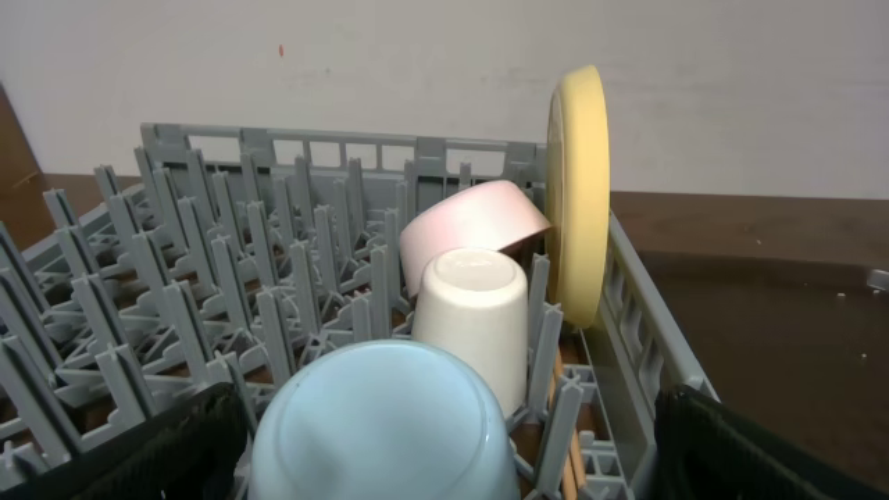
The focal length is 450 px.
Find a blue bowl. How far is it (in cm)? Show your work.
Pixel: (378, 425)
Edge pixels: (261, 419), (503, 419)
Size in the image = 503 − 261 = 242 px
Actual size ≈ 9.5 cm
Depth = focal length × actual size ÷ size in the image = 450 × 9.5 ÷ 242 = 17.7 cm
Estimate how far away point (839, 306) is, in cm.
40.4
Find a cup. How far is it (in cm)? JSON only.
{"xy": [472, 322], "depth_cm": 22.9}
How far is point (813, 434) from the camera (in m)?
0.286
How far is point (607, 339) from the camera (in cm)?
29.0
